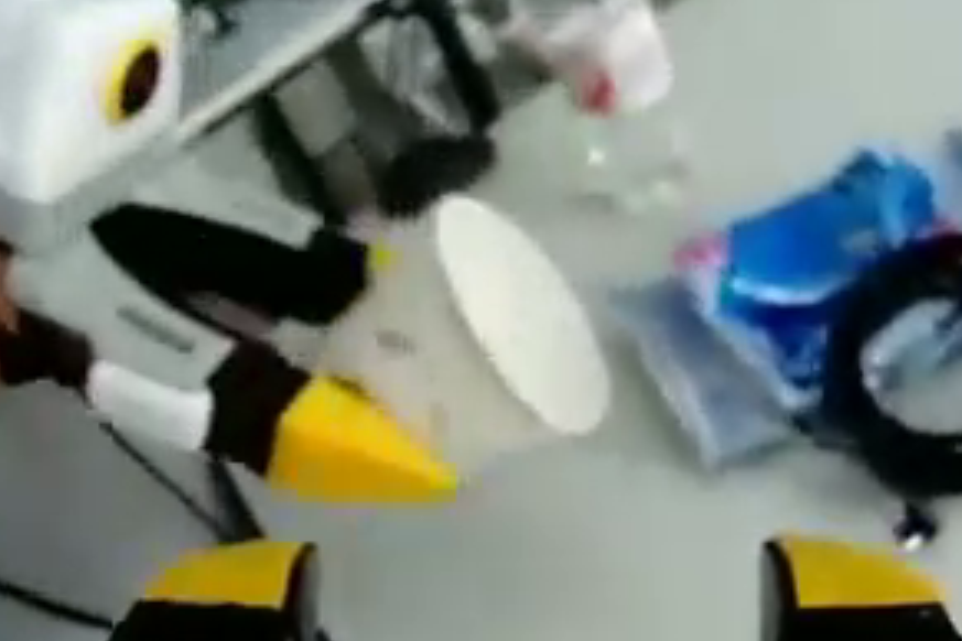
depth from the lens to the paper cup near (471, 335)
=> 0.162 meters.
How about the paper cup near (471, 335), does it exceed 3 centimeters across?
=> Yes.
